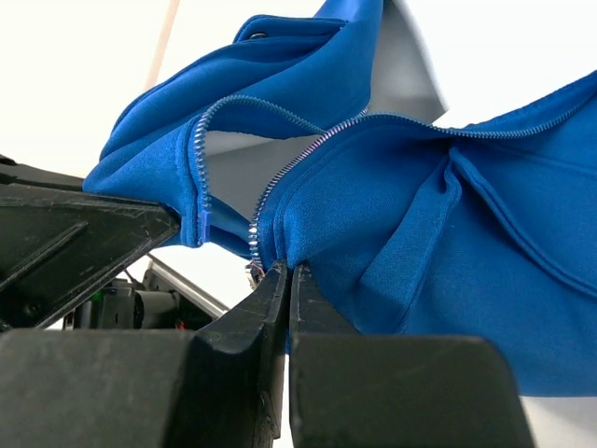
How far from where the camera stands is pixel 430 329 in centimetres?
17.5

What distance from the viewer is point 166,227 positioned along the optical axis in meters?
0.154

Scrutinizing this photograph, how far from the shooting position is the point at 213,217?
0.160 metres

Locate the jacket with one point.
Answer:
[485, 243]

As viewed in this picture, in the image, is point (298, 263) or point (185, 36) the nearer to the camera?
point (298, 263)

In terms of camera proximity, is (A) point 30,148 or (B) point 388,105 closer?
(B) point 388,105

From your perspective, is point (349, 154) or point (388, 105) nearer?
point (349, 154)

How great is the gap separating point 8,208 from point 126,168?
1.78 inches

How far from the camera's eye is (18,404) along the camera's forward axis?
0.030 m

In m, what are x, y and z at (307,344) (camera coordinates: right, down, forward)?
(0.000, 0.011, 0.033)

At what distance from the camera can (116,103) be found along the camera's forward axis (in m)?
0.686

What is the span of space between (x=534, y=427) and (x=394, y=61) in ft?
1.059

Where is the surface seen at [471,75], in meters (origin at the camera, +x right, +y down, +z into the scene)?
(0.145, -0.129, 0.320)

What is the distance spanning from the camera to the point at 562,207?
216 mm

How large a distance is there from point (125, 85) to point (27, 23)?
0.161 m

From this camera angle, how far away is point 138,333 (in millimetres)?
34

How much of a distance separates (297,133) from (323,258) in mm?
80

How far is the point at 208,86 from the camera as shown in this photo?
0.573 feet
